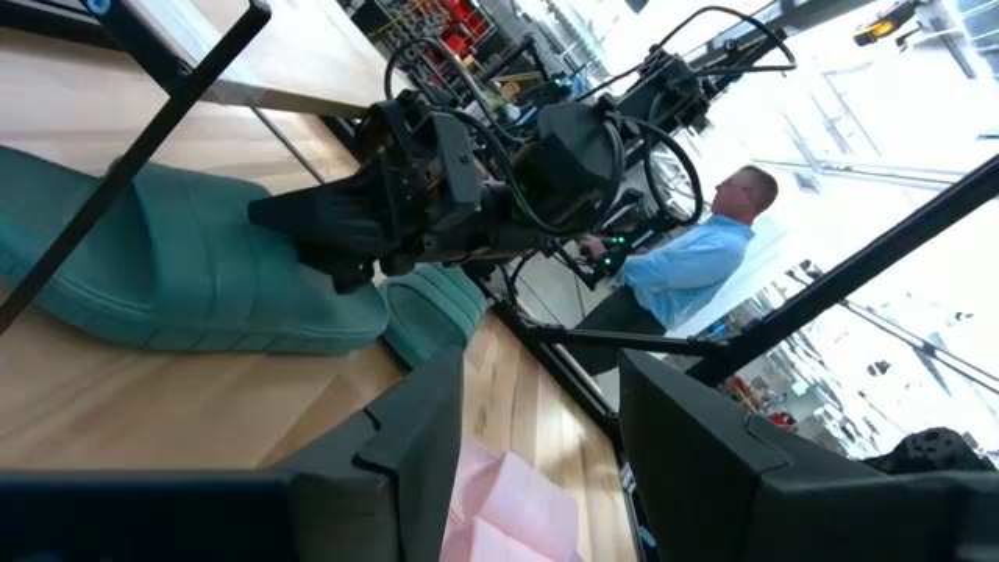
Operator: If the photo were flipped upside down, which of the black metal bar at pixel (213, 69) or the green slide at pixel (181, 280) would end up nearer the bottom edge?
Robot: The black metal bar
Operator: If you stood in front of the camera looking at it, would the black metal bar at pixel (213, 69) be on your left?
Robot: No
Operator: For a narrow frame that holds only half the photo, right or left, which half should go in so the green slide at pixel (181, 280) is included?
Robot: Left
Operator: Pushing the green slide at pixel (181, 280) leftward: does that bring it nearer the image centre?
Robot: No
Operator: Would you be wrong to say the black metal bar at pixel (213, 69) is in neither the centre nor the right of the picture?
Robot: No
